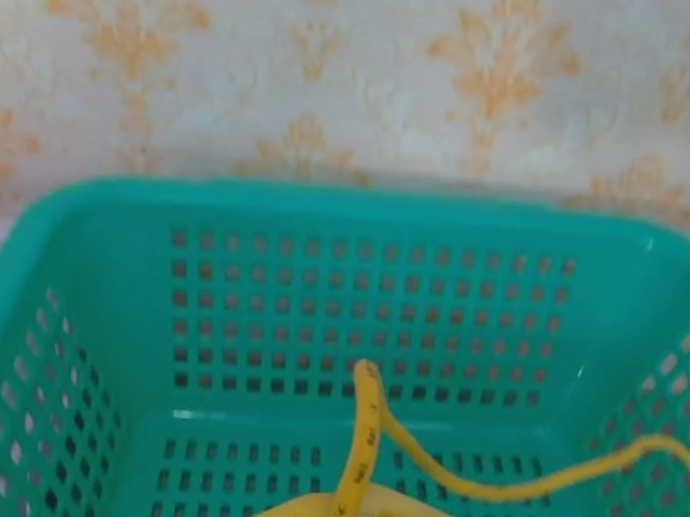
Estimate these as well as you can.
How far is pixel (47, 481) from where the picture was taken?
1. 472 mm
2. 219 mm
2
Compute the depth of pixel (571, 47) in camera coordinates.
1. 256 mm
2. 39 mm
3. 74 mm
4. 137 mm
1
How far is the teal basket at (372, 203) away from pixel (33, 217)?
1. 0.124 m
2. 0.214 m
1
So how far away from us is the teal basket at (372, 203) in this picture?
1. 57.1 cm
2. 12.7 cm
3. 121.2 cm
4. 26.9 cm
4
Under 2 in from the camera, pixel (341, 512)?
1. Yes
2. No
2
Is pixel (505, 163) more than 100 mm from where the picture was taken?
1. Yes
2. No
1
